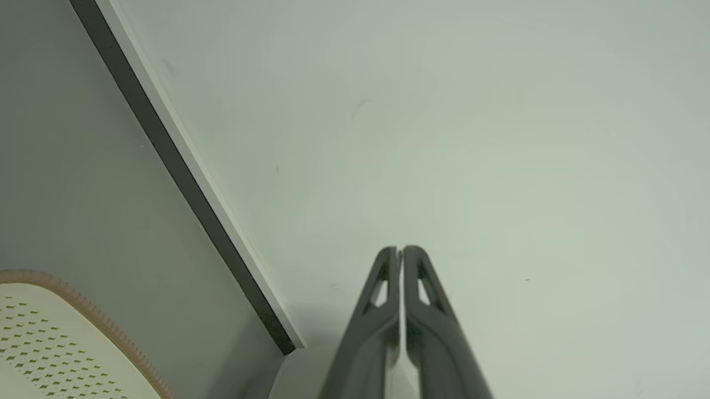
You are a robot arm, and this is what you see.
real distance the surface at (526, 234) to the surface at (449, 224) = 144 mm.
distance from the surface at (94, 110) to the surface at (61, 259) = 234 mm.
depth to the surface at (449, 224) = 670 mm.
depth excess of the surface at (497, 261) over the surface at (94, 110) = 94 mm.
